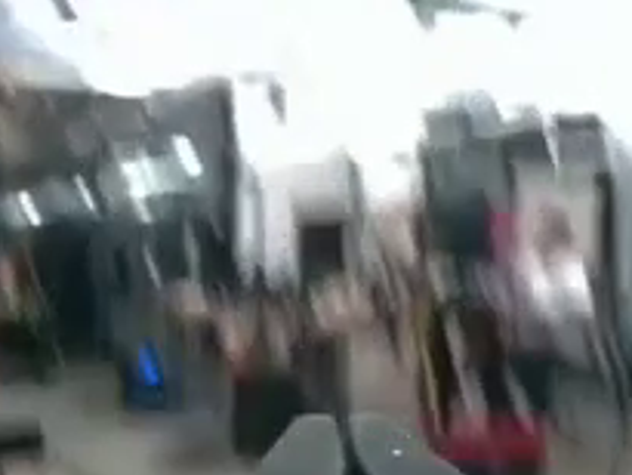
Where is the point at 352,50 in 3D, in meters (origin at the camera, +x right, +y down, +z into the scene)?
(0.161, -0.849, 4.646)

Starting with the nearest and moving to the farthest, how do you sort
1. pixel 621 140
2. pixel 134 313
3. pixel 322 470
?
pixel 322 470 < pixel 621 140 < pixel 134 313

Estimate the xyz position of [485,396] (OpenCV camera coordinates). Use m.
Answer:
(0.724, 0.691, 4.340)

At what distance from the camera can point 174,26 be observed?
4.743m

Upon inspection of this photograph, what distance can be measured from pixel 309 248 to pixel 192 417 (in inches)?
39.41

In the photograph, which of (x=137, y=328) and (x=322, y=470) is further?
(x=137, y=328)

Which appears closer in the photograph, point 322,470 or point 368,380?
point 322,470

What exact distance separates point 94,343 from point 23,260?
1.754ft

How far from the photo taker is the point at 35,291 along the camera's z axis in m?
4.816

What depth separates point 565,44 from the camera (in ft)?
14.273

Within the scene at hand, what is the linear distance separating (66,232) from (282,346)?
1.196 metres

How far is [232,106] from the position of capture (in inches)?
187.75

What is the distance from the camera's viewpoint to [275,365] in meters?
4.661

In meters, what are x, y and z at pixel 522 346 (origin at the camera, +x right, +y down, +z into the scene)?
(0.882, 0.478, 4.352)

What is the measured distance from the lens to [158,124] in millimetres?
4825

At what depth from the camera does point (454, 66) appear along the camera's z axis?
14.846 feet

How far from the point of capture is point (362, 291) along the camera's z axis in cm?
456.7

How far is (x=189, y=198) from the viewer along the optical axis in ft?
15.806

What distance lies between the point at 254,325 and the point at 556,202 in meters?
1.482

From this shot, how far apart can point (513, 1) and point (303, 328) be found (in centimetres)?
170.6

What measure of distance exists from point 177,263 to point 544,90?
1864 millimetres

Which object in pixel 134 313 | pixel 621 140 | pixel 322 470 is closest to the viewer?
pixel 322 470
